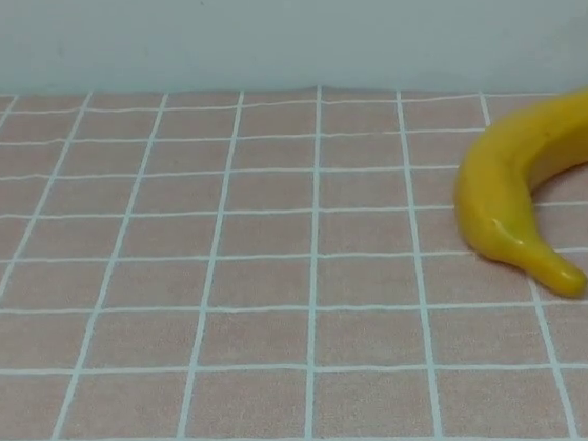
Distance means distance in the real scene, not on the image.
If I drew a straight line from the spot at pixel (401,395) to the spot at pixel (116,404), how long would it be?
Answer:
0.100m
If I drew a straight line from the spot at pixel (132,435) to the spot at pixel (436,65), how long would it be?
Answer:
0.287m
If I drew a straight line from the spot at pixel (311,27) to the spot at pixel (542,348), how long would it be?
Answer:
0.233m
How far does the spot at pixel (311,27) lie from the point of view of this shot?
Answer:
0.509m
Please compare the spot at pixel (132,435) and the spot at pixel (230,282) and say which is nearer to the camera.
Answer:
the spot at pixel (132,435)
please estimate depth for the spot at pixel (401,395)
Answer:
0.330m
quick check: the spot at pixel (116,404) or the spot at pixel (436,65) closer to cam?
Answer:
the spot at pixel (116,404)
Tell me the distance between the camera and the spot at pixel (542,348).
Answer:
0.348m
